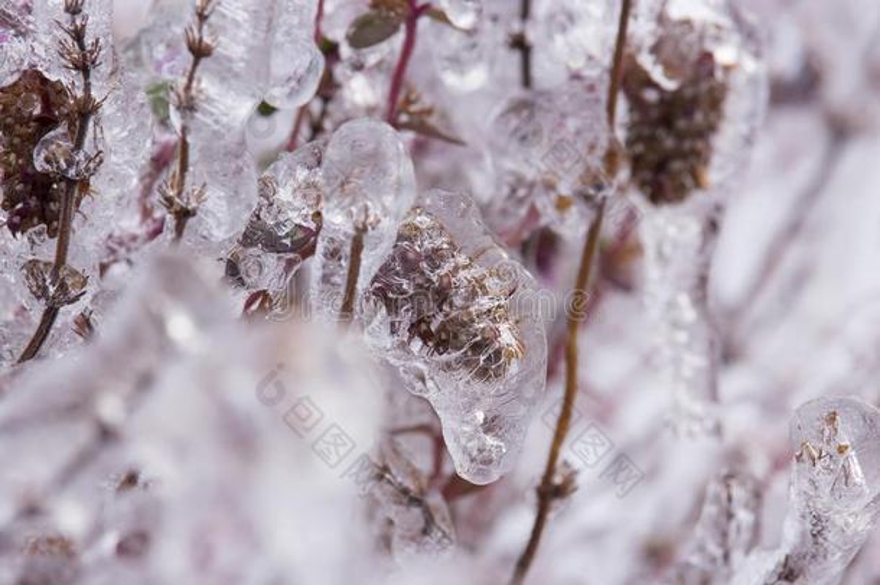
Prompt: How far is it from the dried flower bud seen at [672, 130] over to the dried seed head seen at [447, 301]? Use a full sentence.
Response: distance from the dried flower bud seen at [672, 130] to the dried seed head seen at [447, 301] is roughly 7.7 cm

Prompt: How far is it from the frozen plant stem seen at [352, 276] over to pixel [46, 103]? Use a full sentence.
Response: distance from the frozen plant stem seen at [352, 276] to pixel [46, 103] is roughly 3.8 cm

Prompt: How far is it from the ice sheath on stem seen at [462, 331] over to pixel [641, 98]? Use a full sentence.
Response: distance from the ice sheath on stem seen at [462, 331] to pixel [641, 98] is roughly 7.7 cm

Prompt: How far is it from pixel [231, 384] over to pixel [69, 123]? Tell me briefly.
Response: distance from pixel [231, 384] to pixel [69, 123] is roughly 5.1 cm

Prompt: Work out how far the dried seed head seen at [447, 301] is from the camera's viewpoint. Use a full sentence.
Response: The distance from the camera to the dried seed head seen at [447, 301] comes out to 19.0 cm.

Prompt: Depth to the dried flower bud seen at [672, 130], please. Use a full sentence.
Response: From the lens, the dried flower bud seen at [672, 130] is about 25.7 cm away.

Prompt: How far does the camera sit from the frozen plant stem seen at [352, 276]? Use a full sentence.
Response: In this image, the depth of the frozen plant stem seen at [352, 276] is roughly 18.9 cm.

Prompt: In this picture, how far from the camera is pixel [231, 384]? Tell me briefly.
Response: The distance from the camera to pixel [231, 384] is 15.6 cm.

